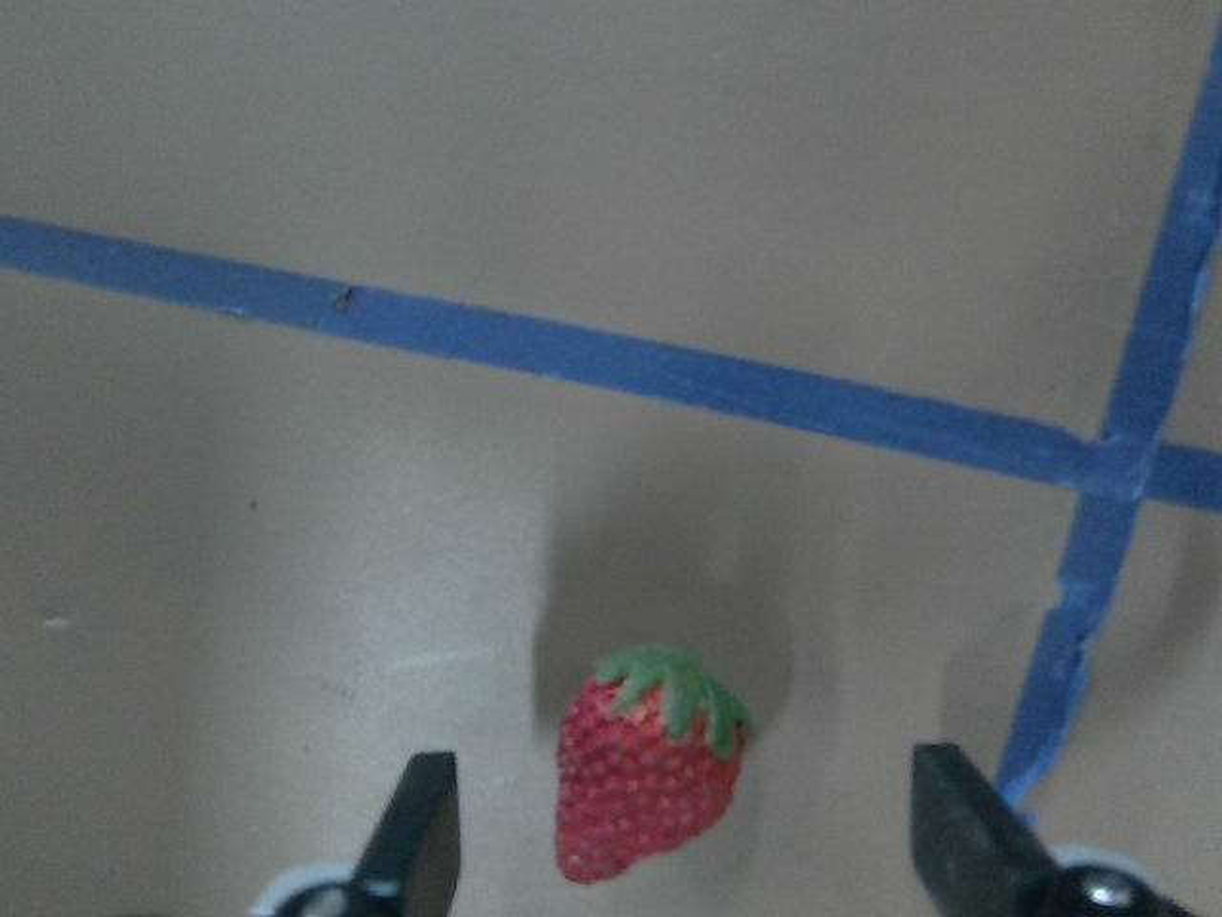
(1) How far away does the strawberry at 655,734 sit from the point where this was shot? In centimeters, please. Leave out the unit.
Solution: 13.6
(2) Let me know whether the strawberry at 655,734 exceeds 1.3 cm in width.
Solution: Yes.
